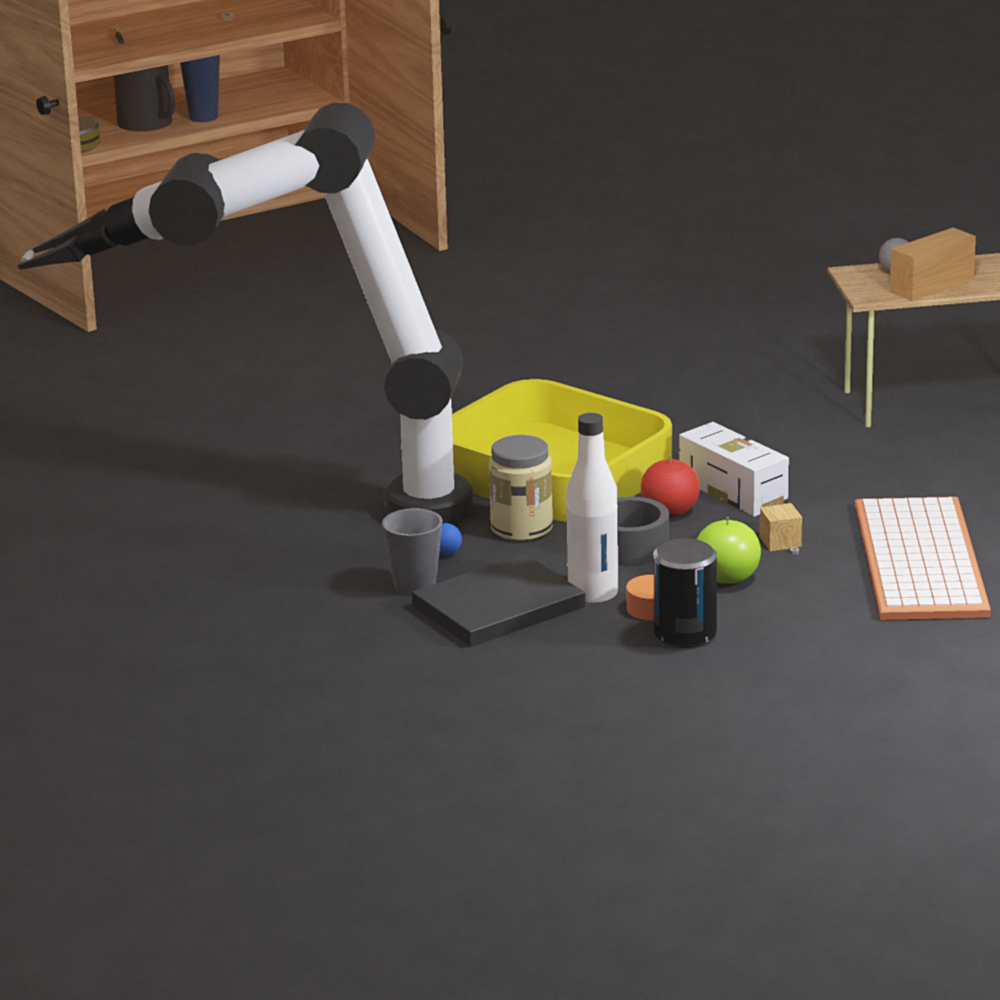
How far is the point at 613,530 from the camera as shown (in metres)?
3.846

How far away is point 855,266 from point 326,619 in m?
0.955

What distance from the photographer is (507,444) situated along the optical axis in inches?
157.73

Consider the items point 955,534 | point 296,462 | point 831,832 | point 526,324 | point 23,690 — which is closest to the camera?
point 831,832

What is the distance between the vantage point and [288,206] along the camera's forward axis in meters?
5.094

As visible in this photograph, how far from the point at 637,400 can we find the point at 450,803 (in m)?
1.064

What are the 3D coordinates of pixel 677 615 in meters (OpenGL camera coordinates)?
(0.207, -0.135, -3.746)

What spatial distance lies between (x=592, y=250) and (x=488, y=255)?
15.9 centimetres

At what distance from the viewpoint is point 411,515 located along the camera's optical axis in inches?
154.27

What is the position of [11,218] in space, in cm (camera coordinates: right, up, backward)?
(-72.2, 41.6, -475.1)

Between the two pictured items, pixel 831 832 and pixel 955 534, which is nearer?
pixel 831 832

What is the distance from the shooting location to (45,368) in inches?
178.93

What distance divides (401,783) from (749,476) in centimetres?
76.7

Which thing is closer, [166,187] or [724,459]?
[166,187]

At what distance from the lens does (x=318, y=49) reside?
5.115m

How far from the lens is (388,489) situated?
13.408 feet

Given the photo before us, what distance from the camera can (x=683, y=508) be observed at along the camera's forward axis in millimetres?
4051
